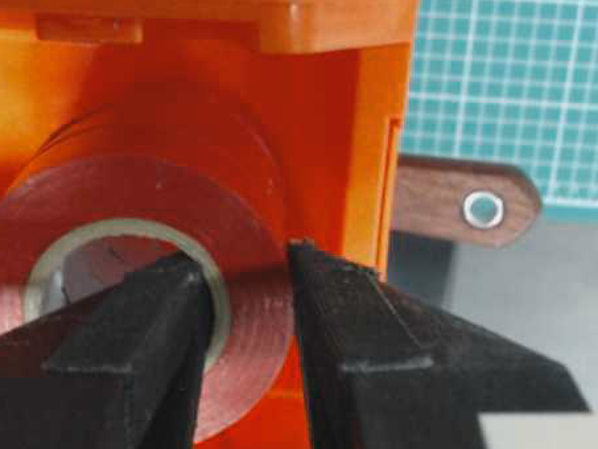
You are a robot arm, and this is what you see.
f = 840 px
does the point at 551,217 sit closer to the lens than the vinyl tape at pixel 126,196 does no
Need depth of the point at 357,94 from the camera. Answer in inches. around 7.0 inches
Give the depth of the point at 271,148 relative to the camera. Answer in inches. around 8.3 inches
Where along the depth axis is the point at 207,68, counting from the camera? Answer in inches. around 8.3 inches
